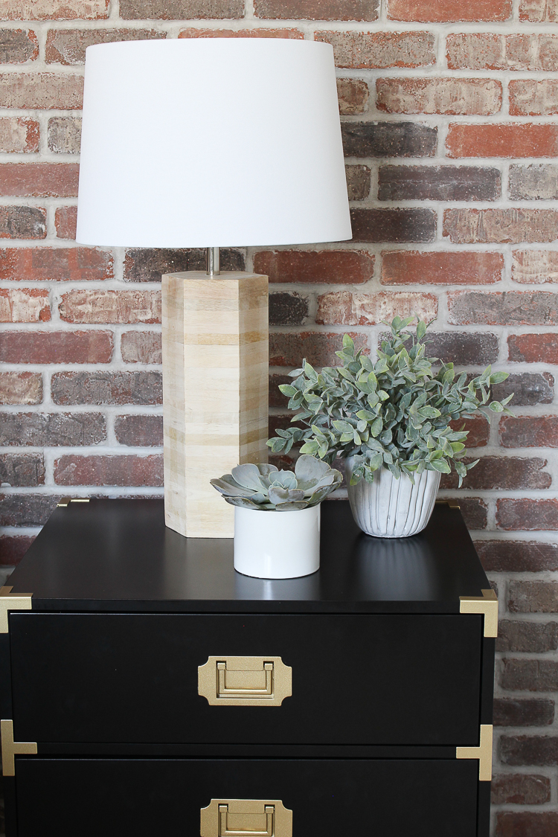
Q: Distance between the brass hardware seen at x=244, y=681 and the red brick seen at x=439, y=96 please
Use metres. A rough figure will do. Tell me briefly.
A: 0.9 m or so.
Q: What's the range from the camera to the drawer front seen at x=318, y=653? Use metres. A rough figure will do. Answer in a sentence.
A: The camera is 1.7 m from the drawer front seen at x=318, y=653.
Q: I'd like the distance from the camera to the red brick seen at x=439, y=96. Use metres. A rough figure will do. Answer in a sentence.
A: The depth is 2.0 m.
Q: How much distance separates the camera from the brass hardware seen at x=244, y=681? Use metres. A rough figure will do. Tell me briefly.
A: About 1.7 m.
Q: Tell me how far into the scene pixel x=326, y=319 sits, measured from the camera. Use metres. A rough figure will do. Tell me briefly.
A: Roughly 2.0 m from the viewpoint.
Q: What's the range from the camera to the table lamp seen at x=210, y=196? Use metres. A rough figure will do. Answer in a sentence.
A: Its depth is about 1.6 m.
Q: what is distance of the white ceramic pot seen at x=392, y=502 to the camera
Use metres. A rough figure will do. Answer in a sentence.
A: The depth is 1.8 m.
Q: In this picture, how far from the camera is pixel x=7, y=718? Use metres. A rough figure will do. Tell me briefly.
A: Around 1.7 m.
